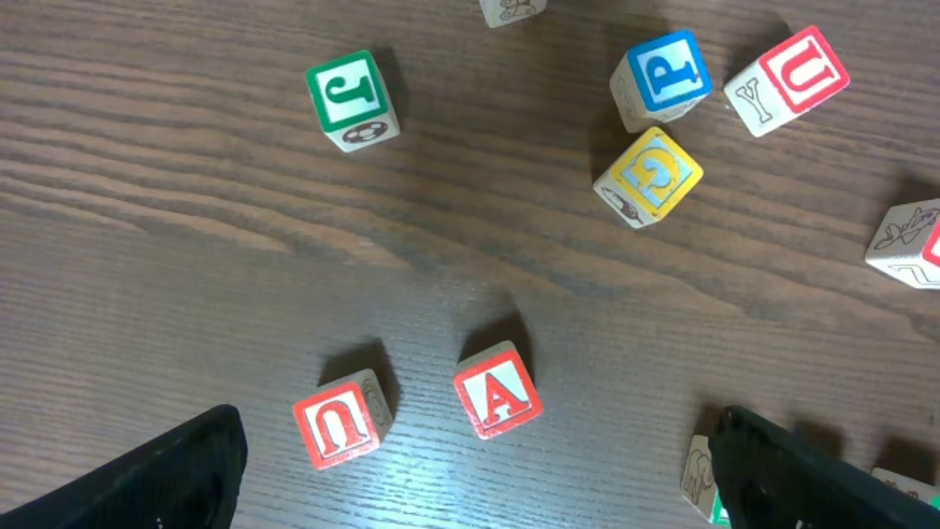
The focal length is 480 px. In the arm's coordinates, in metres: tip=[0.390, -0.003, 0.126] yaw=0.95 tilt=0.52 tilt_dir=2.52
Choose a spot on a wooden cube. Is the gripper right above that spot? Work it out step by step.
Wooden cube: pixel (494, 396)
Where the gripper would land: (471, 359)
Error right in the picture ~ 0.009 m
Error up in the picture ~ -0.014 m
Picture right, in the arm's axes = (cos(yaw), sin(yaw)) = (cos(0.95), sin(0.95)) = (0.582, 0.813)
Picture up, in the arm's axes = (-sin(yaw), cos(yaw)) = (-0.813, 0.582)
Move = error right * picture right + error up * picture up = 0.009 * (0.582, 0.813) + (-0.014) * (-0.813, 0.582) = (0.017, -0.001) m
Target = tip + move = (0.390, -0.003) + (0.017, -0.001) = (0.407, -0.004) m
Distance to move = sqrt(0.017**2 + (-0.001)**2) = 0.017 m
Lined up (within 0.02 m)? 0.017 < 0.02, so yes
